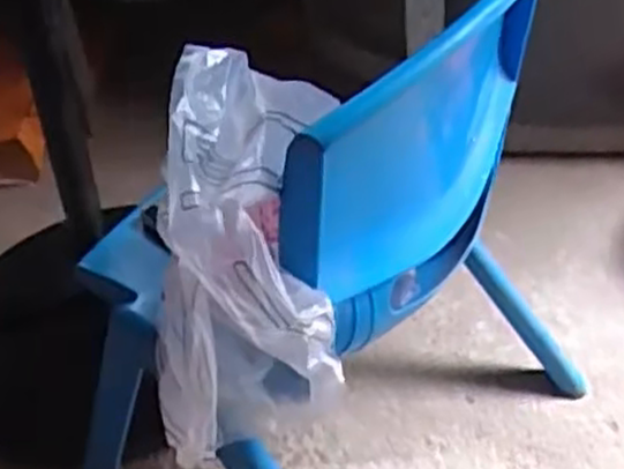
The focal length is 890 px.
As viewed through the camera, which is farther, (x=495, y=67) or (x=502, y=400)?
(x=502, y=400)

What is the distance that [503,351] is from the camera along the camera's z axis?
1.000 m

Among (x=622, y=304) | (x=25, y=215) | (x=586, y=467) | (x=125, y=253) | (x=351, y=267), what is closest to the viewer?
(x=351, y=267)

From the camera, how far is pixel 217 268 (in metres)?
0.439

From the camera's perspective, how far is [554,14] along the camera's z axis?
116.2 centimetres

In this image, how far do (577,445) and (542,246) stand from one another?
0.287 metres

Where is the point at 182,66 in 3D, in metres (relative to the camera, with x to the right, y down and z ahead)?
(-0.072, -0.093, 0.494)

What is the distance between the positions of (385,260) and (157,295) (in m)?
0.218

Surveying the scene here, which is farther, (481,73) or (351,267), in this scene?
(481,73)

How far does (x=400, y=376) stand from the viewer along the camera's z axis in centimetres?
99.4

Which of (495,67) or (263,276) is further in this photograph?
(495,67)

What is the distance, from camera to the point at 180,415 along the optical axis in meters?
0.558

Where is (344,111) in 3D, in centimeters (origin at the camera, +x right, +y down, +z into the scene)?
(1.7, -6.3, 45.2)

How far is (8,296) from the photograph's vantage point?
1125mm

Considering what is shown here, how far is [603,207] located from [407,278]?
0.568m

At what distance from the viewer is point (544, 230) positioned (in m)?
1.117

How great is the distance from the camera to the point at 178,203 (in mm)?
441

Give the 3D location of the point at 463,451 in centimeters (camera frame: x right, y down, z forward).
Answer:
(15.4, 22.0, 90.5)

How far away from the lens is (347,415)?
95.4cm

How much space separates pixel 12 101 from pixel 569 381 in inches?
34.49

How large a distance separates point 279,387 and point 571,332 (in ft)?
1.606

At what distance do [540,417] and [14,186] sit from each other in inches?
33.64

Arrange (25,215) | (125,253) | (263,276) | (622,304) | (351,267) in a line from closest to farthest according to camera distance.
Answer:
(263,276) → (351,267) → (125,253) → (622,304) → (25,215)
